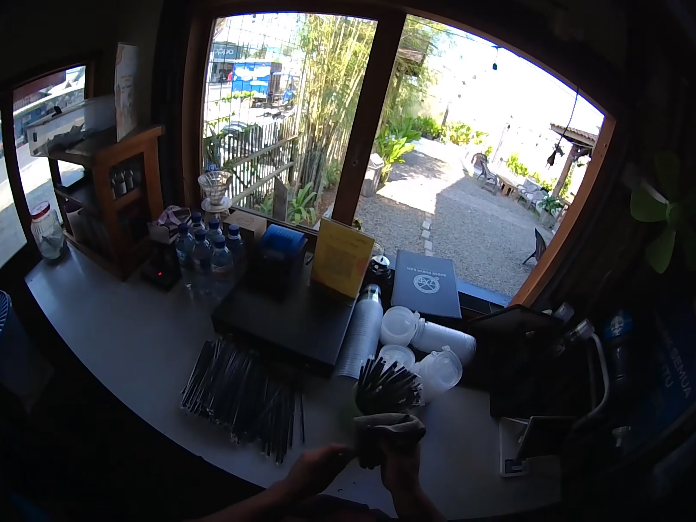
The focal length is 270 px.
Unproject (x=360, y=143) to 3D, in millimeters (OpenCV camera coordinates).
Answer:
(38, -351, 748)

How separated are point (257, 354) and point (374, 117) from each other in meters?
0.721

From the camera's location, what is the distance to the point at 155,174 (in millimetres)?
709

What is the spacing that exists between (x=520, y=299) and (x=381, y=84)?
890mm

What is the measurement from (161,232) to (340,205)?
1.955 feet

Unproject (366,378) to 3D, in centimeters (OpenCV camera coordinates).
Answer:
(3.9, 23.9, 50.8)

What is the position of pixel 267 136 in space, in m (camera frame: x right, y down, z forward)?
(-0.978, -1.525, 2.918)

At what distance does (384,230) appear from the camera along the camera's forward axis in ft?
11.575

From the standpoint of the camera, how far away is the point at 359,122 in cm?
71.0

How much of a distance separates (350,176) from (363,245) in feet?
0.878

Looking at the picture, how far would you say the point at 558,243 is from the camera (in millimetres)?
714

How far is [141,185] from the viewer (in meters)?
0.672

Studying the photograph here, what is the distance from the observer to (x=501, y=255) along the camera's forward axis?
383.5cm

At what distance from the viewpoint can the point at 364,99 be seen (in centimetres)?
66.3

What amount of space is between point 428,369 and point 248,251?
1.891ft

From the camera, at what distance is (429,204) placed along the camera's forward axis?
15.725 ft

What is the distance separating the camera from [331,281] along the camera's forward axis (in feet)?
2.513
